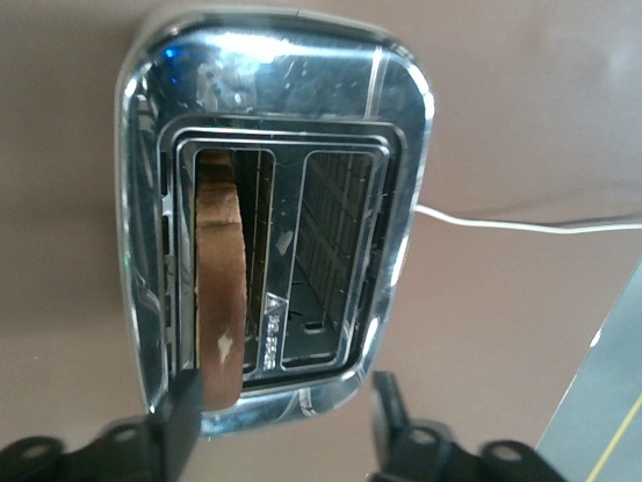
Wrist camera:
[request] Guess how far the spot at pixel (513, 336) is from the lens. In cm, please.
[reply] Maybe 64.6 cm.
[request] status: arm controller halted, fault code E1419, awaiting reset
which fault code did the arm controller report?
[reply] The arm controller reported fault code E1419.
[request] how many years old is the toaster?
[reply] The photo can't show how old the toaster is.
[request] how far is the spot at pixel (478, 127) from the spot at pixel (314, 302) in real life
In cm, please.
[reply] The distance is about 26.8 cm.
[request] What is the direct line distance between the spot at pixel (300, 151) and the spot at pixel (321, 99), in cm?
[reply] Approximately 2.6 cm.
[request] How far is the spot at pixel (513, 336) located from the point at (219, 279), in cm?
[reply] roughly 57.5 cm
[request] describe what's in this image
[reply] A black two-fingered gripper is over a shiny two-slot toaster with a slice of bread in its left slot, on a brownish surface with a white cord running off to the right.
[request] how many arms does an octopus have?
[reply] Eight arms
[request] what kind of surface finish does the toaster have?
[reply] Shiny, reflective metal
